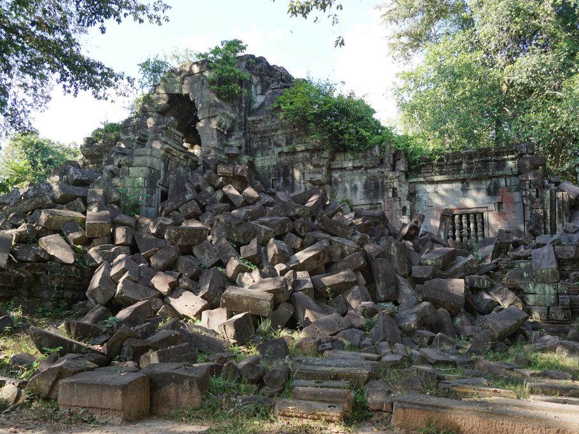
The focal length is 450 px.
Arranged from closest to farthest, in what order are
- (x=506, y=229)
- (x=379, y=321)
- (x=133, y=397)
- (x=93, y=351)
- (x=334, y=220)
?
(x=133, y=397)
(x=93, y=351)
(x=379, y=321)
(x=334, y=220)
(x=506, y=229)

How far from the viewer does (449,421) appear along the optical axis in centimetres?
341

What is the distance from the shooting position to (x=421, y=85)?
1855cm

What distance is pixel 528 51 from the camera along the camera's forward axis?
1824 cm

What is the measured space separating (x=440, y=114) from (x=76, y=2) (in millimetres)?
12377

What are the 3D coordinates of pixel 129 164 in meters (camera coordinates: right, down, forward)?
(-3.35, -1.09, 9.49)

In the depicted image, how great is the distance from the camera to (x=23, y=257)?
22.3 feet

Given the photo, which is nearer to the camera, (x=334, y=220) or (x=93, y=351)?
(x=93, y=351)

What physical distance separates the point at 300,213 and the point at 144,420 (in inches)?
217

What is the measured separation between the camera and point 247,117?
14.0 m

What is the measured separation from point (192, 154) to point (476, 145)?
1076 centimetres

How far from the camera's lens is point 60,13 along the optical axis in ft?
34.1

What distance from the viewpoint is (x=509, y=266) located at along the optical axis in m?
8.88

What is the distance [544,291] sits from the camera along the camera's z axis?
8.16 m

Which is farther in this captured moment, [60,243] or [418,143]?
[418,143]

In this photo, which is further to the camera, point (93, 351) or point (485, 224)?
point (485, 224)

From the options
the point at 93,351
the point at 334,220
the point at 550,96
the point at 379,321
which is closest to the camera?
the point at 93,351

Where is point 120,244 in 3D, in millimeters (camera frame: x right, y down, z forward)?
(-2843, 459, 7623)

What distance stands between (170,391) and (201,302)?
8.50 feet

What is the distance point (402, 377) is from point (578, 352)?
8.42ft

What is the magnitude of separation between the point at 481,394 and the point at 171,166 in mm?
7868

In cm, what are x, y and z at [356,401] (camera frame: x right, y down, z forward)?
(58, 159, 394)

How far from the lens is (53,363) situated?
4265 mm
